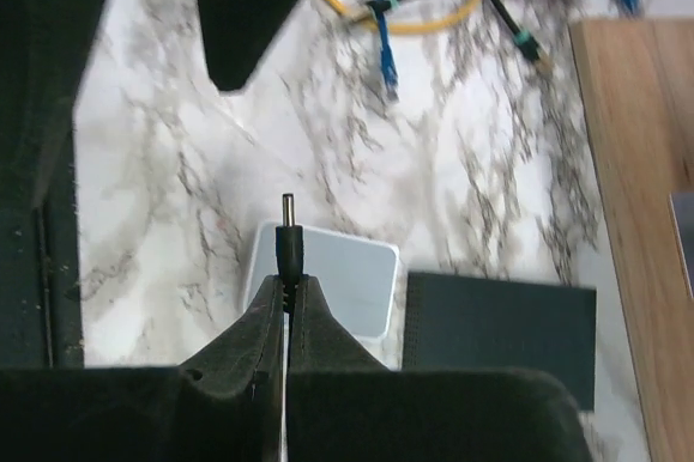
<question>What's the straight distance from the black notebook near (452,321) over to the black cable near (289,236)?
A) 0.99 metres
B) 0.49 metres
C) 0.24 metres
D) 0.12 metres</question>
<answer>C)</answer>
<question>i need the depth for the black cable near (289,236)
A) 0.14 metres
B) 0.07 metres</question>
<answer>A)</answer>
